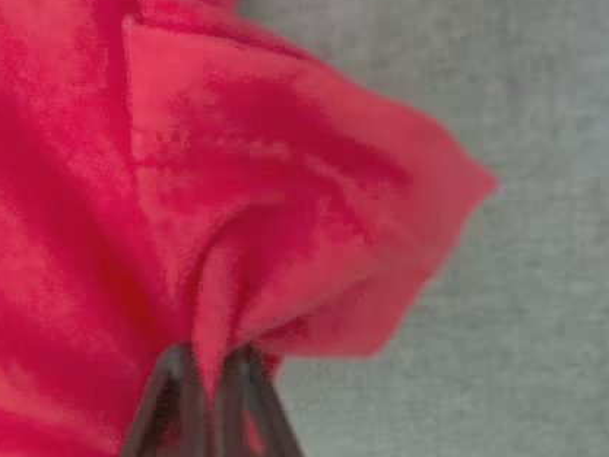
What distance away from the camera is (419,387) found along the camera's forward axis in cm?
14.7

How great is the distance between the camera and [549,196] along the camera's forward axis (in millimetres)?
139

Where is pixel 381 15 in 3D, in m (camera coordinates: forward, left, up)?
(0.133, -0.013, 0.037)

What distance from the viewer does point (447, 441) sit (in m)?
0.149

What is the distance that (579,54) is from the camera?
0.135m

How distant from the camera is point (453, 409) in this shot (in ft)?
0.483

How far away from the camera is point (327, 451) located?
0.493ft

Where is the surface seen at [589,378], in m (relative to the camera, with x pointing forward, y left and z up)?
(0.146, -0.055, -0.030)

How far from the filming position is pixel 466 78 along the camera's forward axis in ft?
0.444

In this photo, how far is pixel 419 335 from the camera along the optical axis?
0.474ft

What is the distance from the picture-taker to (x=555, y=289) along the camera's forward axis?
0.142 meters

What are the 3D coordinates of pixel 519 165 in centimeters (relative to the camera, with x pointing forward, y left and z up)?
(13.8, -3.8, 1.1)

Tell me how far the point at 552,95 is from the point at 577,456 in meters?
0.072
